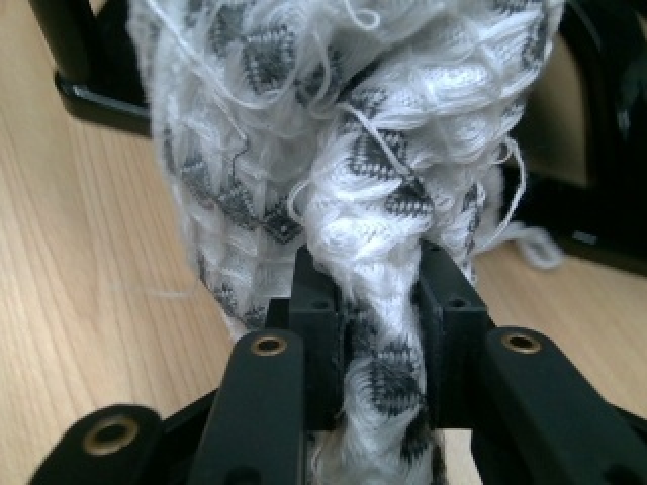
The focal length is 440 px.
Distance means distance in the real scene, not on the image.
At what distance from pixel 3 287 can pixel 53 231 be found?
2.3 centimetres

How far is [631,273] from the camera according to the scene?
180mm

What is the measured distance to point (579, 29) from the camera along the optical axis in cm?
23.9

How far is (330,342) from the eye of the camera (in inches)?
2.93

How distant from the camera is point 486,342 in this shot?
0.07m

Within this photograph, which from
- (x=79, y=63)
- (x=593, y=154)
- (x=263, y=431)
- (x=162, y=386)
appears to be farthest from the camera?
(x=593, y=154)

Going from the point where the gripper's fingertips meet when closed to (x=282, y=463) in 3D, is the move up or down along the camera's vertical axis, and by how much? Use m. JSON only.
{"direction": "down", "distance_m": 0.018}

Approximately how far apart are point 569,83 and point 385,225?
0.678 ft

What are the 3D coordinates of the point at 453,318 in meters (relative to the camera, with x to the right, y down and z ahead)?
(0.022, 0.013, 0.072)

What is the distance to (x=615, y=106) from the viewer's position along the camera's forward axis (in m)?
0.21

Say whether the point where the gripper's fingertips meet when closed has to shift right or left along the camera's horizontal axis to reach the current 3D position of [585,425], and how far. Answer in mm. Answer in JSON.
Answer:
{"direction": "right", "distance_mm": 20}

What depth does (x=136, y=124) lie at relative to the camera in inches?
6.52

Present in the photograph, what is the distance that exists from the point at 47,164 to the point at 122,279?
2.10 inches

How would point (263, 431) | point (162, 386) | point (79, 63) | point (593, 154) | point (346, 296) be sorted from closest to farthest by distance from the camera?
point (263, 431), point (346, 296), point (162, 386), point (79, 63), point (593, 154)

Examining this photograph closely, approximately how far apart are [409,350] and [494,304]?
101 mm

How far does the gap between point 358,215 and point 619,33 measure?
0.25 meters

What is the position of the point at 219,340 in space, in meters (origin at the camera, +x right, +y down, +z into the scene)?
(-0.033, 0.031, 0.140)

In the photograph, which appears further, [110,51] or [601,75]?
[601,75]

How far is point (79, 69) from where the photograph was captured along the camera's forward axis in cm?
15.9

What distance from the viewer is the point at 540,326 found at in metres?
0.16

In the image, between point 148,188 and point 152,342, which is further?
point 148,188

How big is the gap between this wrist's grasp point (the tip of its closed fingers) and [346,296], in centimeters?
3.3

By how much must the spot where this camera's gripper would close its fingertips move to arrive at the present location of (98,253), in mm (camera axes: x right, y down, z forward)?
(-85, -3, 34)

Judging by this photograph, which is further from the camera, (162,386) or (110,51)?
(110,51)

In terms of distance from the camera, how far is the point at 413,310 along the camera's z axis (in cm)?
8.0

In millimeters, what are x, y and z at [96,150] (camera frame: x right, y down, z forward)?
(-84, -34, 163)

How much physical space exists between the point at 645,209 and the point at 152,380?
0.20 metres
